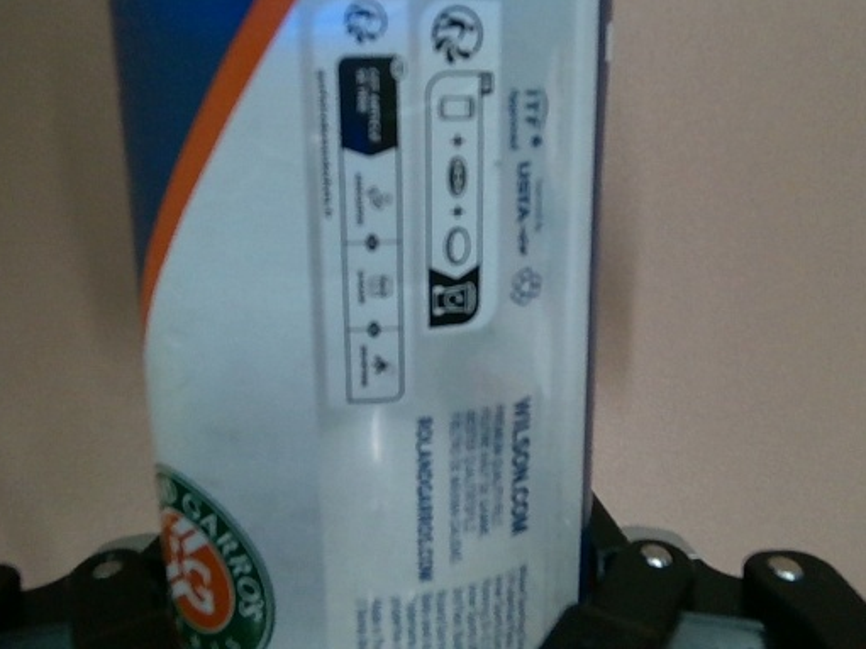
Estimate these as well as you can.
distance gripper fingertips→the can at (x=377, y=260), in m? 0.101
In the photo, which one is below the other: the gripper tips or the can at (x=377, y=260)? the gripper tips
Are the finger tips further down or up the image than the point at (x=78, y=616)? up
